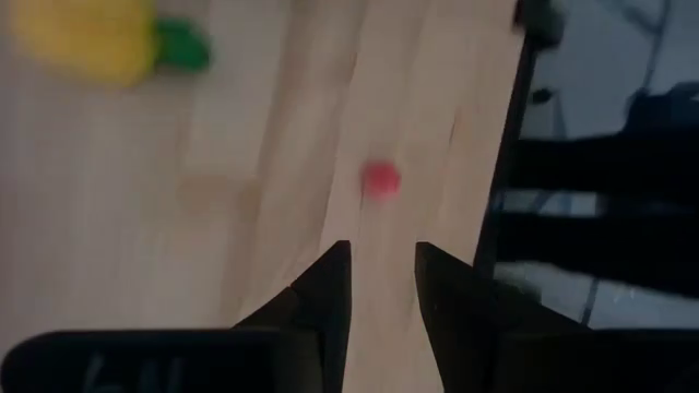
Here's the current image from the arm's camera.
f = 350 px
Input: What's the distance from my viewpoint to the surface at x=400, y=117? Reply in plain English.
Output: Maybe 0.257 m.
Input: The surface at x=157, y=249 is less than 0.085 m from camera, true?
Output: no
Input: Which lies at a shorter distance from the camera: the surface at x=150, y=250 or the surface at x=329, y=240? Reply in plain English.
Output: Should be the surface at x=150, y=250.
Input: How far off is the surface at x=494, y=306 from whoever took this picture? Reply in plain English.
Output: That's 0.065 m.
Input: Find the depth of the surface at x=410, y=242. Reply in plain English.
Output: I'd estimate 0.276 m.
